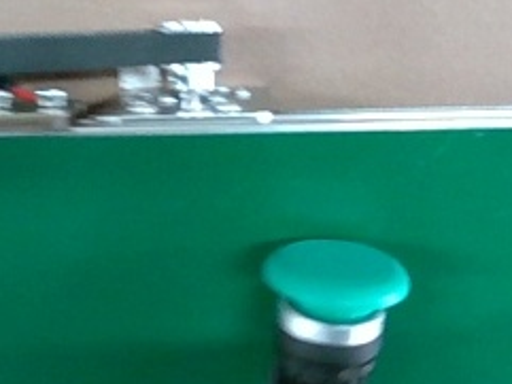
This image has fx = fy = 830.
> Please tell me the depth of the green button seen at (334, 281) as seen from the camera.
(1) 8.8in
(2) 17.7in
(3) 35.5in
(1)
